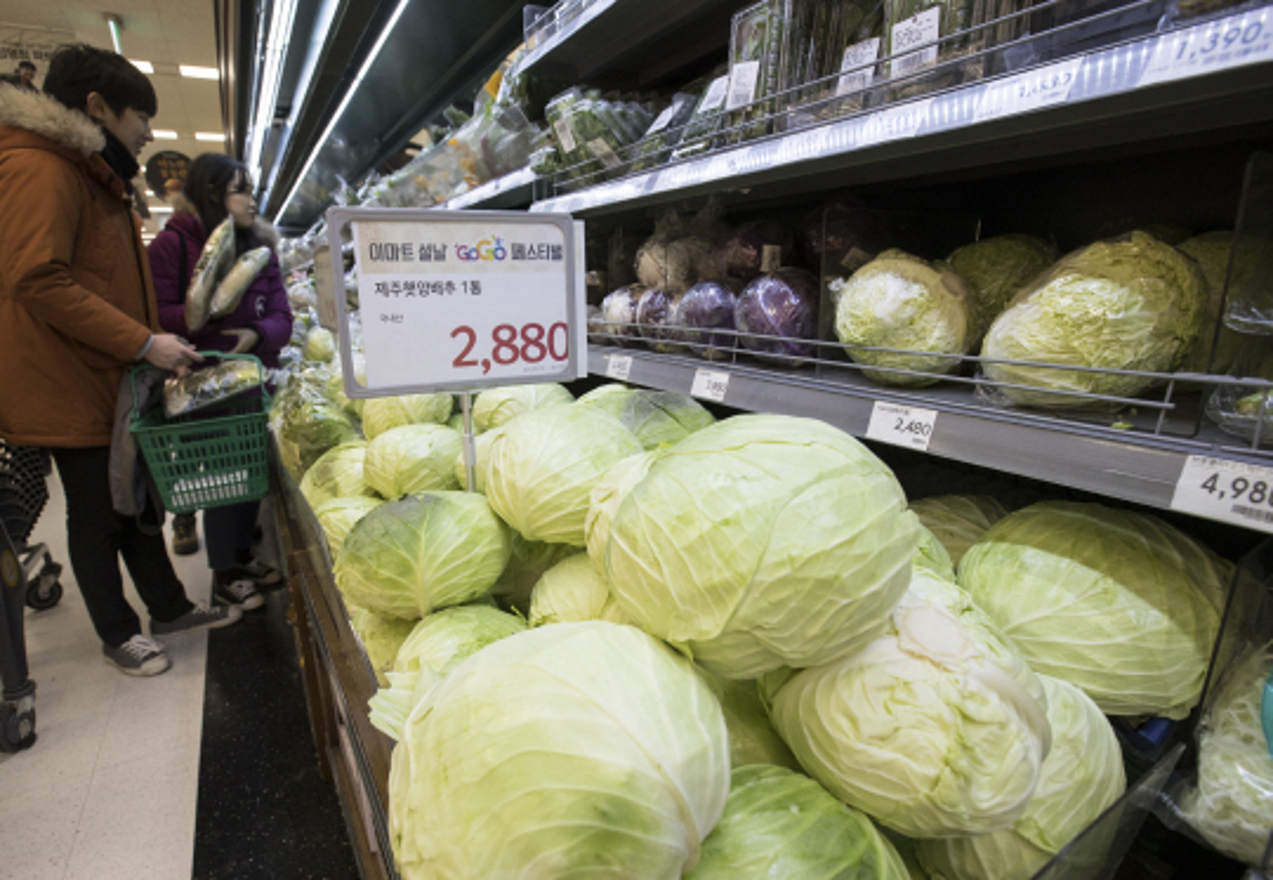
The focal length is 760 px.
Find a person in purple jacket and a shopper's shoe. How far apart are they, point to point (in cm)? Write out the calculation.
Person in purple jacket: at (225, 333), depth ~ 228.3 cm
Shopper's shoe: at (199, 621), depth ~ 213.7 cm
Offset in the image plane ~ 82.8 cm
Depth offset = 228.3 - 213.7 = 14.6 cm
Total distance = sqrt(offset in the image plane**2 + depth offset**2) = sqrt(82.8**2 + 14.6**2) = 84.1 cm
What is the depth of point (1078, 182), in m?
1.16
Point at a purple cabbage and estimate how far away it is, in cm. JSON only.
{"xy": [781, 314], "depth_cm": 118.9}
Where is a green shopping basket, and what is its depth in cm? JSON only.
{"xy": [208, 449], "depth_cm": 194.1}
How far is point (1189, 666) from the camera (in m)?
0.82
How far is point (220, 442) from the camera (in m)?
1.94
